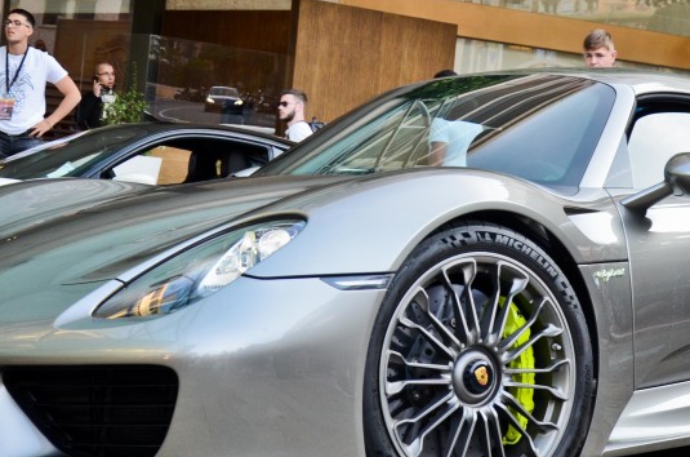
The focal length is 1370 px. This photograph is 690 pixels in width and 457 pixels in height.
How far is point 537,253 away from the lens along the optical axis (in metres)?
3.29

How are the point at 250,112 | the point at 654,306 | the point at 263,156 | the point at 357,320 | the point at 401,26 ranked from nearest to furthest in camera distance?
1. the point at 357,320
2. the point at 654,306
3. the point at 263,156
4. the point at 250,112
5. the point at 401,26

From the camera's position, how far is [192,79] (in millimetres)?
11133

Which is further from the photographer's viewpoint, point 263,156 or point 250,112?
point 250,112

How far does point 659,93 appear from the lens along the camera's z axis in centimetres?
397

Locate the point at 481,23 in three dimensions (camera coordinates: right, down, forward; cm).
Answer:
(161, -241, 1610)

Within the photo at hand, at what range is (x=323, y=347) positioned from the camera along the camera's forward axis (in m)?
2.90

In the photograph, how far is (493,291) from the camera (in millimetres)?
3251

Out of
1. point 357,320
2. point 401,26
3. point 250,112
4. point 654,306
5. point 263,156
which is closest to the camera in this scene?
point 357,320

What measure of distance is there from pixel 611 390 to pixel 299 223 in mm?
957

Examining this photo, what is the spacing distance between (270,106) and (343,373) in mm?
8948

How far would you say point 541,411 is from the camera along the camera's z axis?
10.9 ft

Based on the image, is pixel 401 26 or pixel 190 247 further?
pixel 401 26

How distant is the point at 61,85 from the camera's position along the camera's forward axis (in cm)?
896

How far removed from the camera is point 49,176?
640 cm

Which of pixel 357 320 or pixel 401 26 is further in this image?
pixel 401 26

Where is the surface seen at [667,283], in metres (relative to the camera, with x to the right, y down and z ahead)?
(0.84, 0.14, 3.55)

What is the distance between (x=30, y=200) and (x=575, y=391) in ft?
6.43

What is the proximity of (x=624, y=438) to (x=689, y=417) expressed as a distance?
0.84 ft

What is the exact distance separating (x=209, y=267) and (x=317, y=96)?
11.4 metres

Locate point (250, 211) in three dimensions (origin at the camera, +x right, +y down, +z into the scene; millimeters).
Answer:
(-213, -40, 3177)

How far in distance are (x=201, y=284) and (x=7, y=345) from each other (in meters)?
0.41

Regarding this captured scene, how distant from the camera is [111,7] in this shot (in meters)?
15.7
